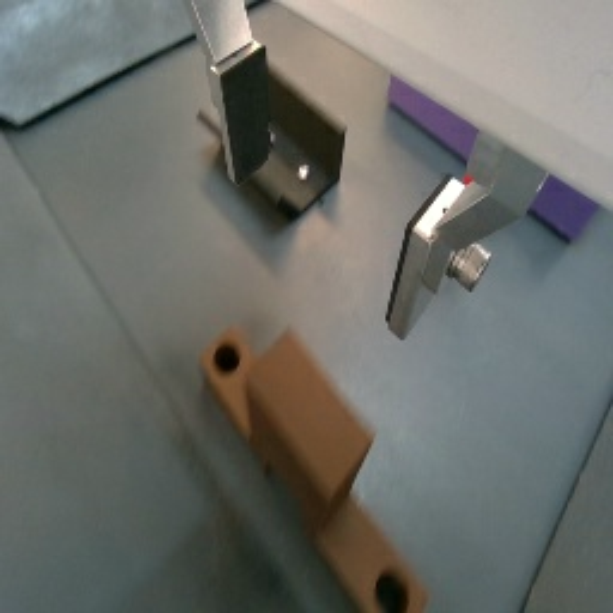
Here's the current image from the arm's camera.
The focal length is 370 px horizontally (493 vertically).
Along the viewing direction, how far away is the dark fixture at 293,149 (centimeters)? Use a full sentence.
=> The distance between the lens and the dark fixture at 293,149 is 39.7 centimeters.
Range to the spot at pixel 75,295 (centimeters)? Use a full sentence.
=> The estimated depth of the spot at pixel 75,295 from the camera is 28.8 centimeters.
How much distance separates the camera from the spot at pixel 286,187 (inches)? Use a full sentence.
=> In camera coordinates, the spot at pixel 286,187 has a depth of 14.6 inches.
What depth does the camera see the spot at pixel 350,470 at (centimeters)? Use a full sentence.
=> The z-distance from the camera to the spot at pixel 350,470 is 16.7 centimeters.
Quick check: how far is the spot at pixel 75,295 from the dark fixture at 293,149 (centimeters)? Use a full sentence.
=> From the spot at pixel 75,295 to the dark fixture at 293,149 it is 23.3 centimeters.
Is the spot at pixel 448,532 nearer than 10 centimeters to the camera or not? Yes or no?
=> no
